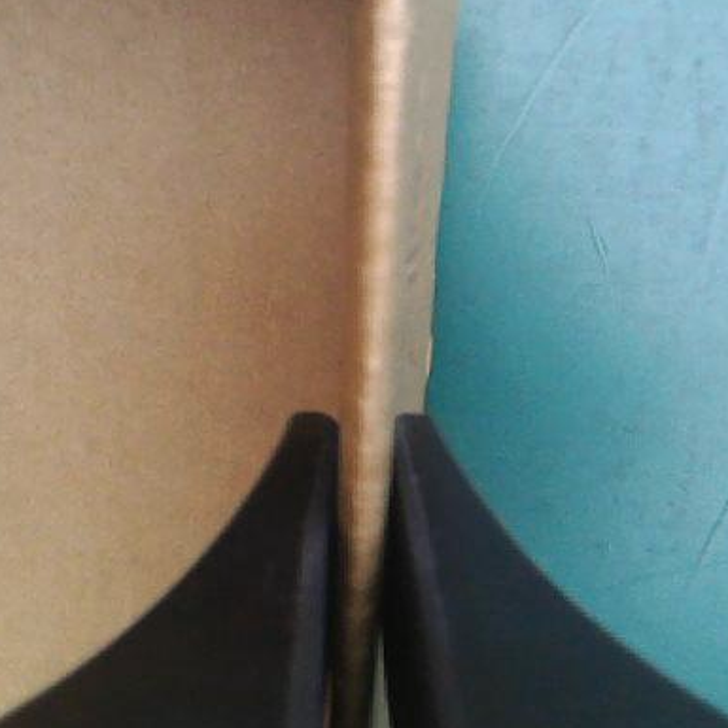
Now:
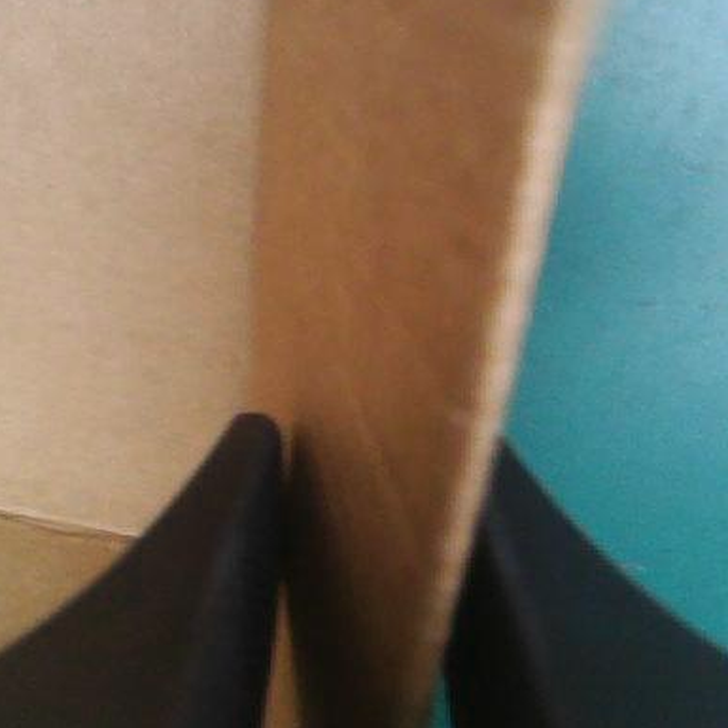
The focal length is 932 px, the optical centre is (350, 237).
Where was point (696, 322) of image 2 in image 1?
[642, 564]
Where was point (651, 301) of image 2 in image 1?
[602, 545]
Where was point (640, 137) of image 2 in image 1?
[581, 402]
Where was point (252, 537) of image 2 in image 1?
on the gripper
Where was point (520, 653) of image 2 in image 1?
on the gripper
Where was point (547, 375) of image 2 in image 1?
hidden
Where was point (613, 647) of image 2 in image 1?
on the gripper
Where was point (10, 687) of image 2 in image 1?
on the gripper
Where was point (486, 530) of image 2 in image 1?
on the gripper
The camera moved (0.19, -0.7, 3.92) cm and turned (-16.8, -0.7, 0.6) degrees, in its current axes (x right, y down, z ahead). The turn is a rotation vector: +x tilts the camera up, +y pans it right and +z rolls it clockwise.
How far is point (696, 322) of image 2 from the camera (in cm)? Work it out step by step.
Same point in image 1: (642, 564)
Lens distortion: small
With the camera's turn undone = (642, 564) rotated by (16.8, 0.7, -0.6) degrees = (640, 276)
Shift in x = 640 - 696 = -56 px
Pixels from centre = 640 - 350 = 290 px
Depth = (focal length × move right - pixels from centre × move ahead) / shift = (932 × 0.19 - 290 × 3.92) / (-56) = (177.08 - 1136.8) / (-56) = -959.72 / (-56) = 17.1 cm
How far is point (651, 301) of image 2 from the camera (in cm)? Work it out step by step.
Same point in image 1: (602, 545)
Lens distortion: small
With the camera's turn undone = (602, 545) rotated by (16.8, 0.7, -0.6) degrees = (603, 259)
Shift in x = 603 - 651 = -48 px
Pixels from centre = 603 - 350 = 253 px
Depth = (focal length × move right - pixels from centre × move ahead) / shift = (932 × 0.19 - 253 × 3.92) / (-48) = (177.08 - 991.76) / (-48) = -814.68 / (-48) = 17.0 cm
